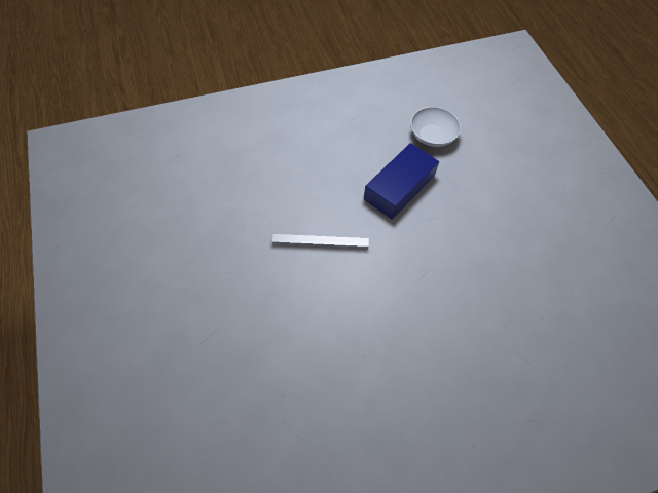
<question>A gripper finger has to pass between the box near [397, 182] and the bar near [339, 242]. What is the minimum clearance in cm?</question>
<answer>6</answer>
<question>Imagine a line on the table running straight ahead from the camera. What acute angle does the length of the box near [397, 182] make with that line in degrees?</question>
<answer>38</answer>
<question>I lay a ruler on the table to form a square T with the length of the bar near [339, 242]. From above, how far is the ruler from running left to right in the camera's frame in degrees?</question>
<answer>90</answer>
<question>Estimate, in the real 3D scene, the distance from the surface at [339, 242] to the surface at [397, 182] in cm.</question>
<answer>14</answer>
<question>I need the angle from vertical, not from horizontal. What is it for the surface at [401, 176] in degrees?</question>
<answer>90</answer>
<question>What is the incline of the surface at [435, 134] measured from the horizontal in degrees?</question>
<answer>0</answer>
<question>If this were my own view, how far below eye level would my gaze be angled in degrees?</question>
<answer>60</answer>
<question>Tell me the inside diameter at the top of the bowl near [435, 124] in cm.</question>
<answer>9</answer>
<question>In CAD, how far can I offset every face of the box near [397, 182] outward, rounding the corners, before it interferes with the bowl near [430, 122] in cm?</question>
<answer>3</answer>
